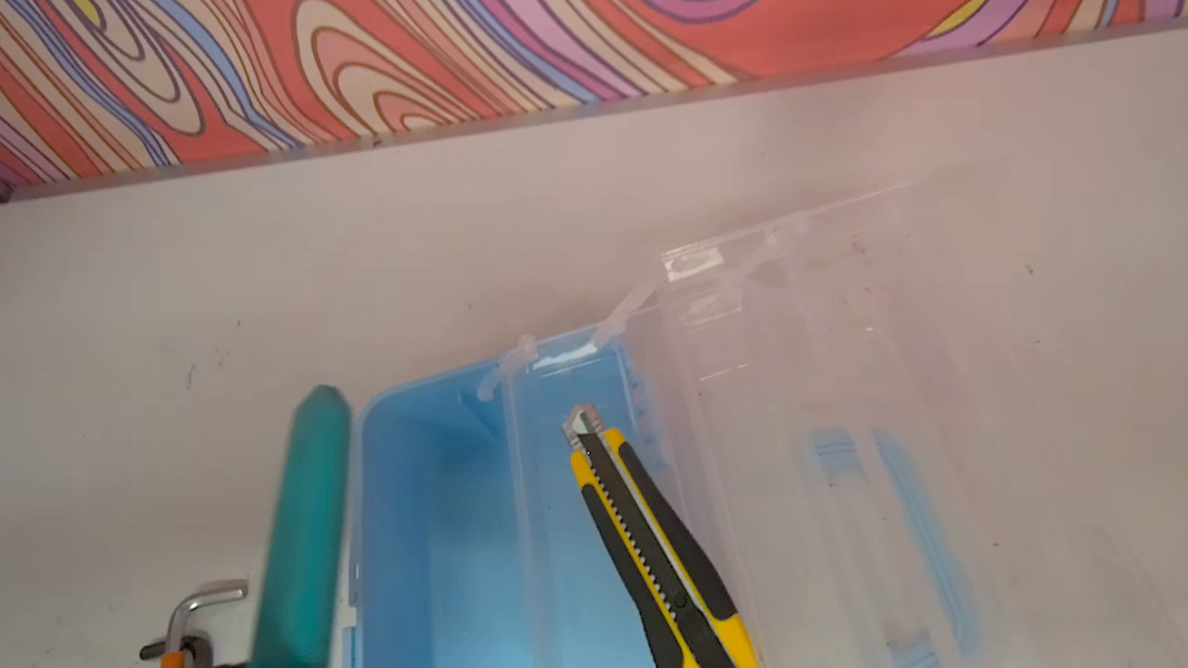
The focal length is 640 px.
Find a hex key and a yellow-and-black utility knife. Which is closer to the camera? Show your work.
Hex key: pixel (175, 628), depth ~ 38.3 cm
Yellow-and-black utility knife: pixel (668, 596), depth ~ 26.3 cm
Comparison: 26.3 < 38.3
Closer: yellow-and-black utility knife
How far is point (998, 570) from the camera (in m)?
0.33
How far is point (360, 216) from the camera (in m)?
0.53
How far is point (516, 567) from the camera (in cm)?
37.4
